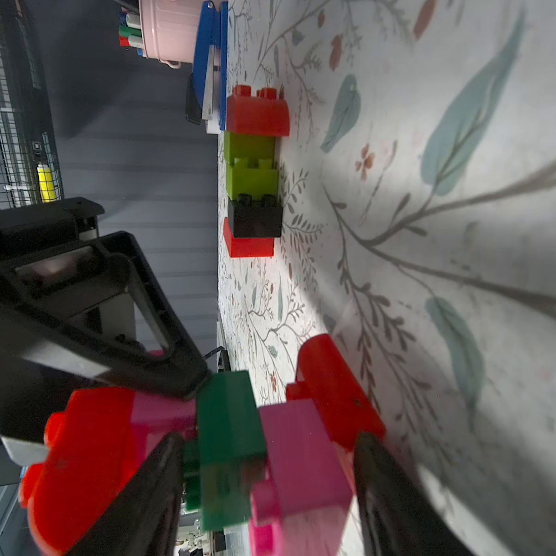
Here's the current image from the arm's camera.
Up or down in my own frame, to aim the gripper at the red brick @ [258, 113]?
up
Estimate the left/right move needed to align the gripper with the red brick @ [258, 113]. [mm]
10 left
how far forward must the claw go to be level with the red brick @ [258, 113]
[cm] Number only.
13
